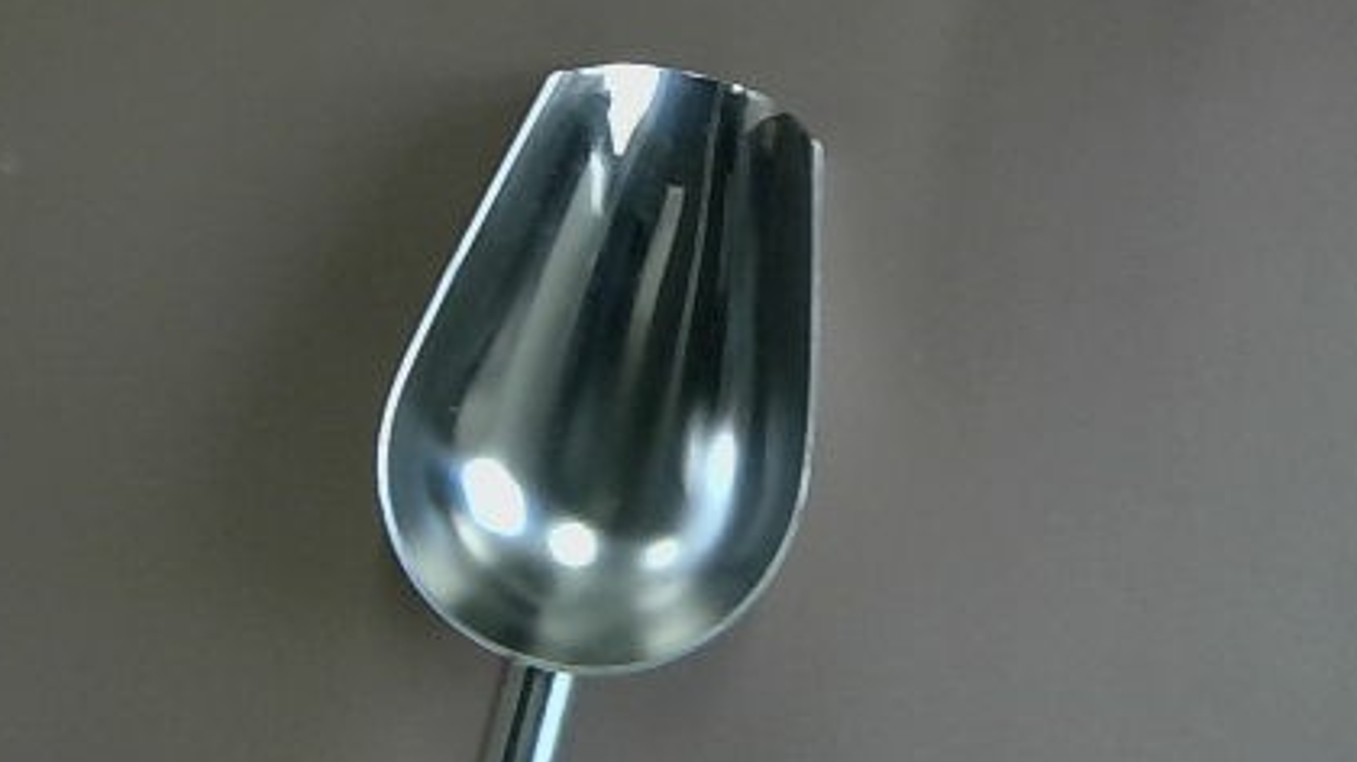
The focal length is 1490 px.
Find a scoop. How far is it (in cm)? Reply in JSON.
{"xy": [657, 208], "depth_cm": 35.1}
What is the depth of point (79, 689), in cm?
38.0
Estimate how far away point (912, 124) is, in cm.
38.5
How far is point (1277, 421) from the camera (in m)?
0.37
